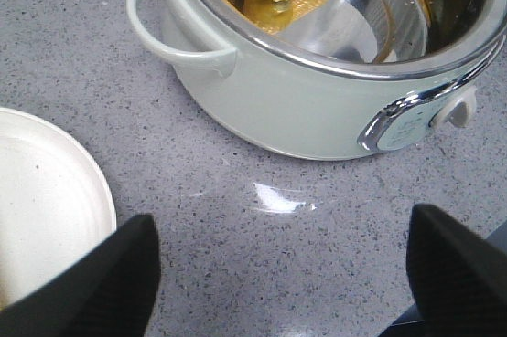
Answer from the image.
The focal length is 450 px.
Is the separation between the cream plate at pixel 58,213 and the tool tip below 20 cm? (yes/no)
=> No.
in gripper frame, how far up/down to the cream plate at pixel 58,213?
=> Down 9.5 cm.
